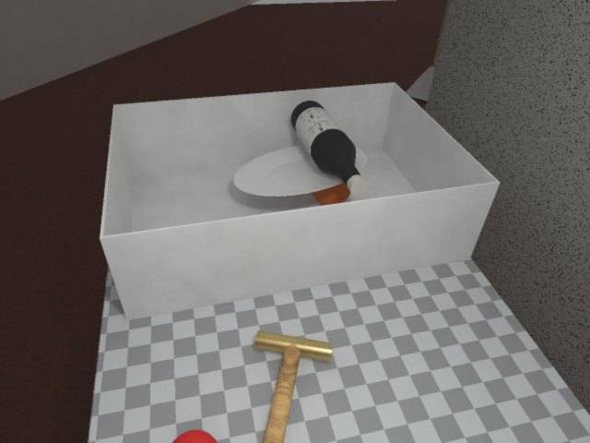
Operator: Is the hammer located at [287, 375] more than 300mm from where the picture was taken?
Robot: yep
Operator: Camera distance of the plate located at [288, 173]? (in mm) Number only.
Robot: 876
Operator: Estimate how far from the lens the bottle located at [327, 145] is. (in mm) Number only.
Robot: 777
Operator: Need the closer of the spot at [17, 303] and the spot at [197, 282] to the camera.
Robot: spot at [197, 282]
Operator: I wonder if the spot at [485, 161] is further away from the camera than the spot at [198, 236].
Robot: yep
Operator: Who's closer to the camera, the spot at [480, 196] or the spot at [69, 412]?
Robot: spot at [480, 196]
